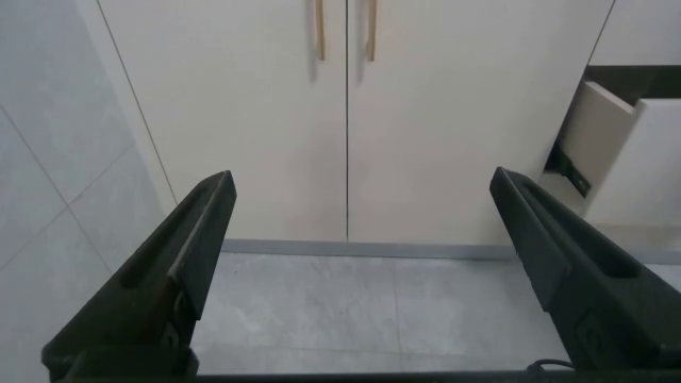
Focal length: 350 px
- the drawer at pixel (x=617, y=138) z-depth: 53.7 centimetres.
- the point at (x=315, y=335) depth from viewpoint: 81.8 centimetres.
- closer to viewer the double cabinet doors at pixel (x=345, y=107) vs the point at (x=280, y=18): The point at (x=280, y=18).
- nearest to cam (the point at (x=65, y=170)|the point at (x=516, y=351)): The point at (x=65, y=170).
